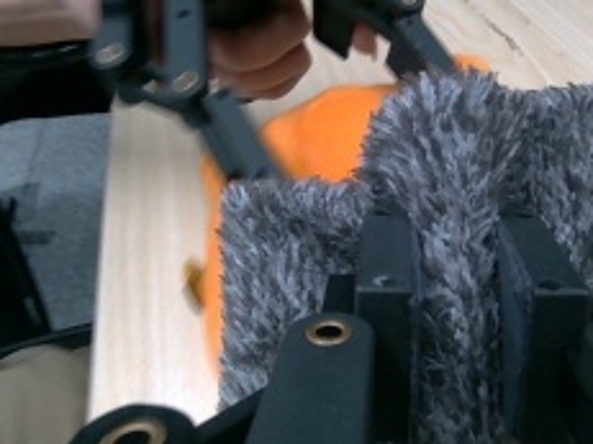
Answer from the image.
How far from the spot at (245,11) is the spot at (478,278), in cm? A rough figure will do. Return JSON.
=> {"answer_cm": 16}
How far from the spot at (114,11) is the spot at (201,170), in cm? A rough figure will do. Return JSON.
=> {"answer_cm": 15}
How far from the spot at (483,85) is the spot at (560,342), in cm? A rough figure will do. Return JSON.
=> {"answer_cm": 4}
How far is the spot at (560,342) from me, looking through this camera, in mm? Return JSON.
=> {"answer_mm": 68}
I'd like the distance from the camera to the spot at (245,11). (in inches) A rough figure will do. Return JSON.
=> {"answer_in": 8}
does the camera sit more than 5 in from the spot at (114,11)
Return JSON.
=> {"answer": true}
